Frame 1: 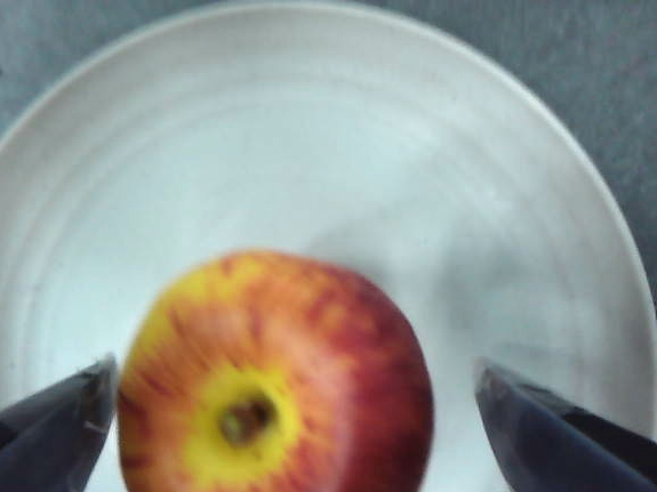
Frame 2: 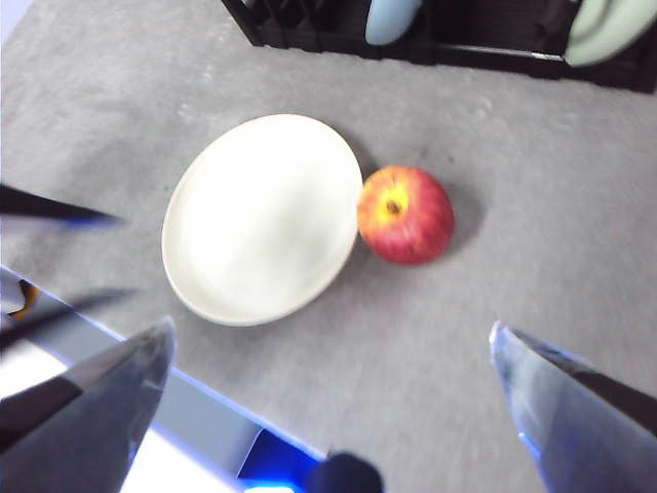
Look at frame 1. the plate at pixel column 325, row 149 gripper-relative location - right 0.9 centimetres, up 4.9 centimetres, forward 5.8 centimetres
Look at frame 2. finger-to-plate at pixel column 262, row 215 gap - 32.2 centimetres
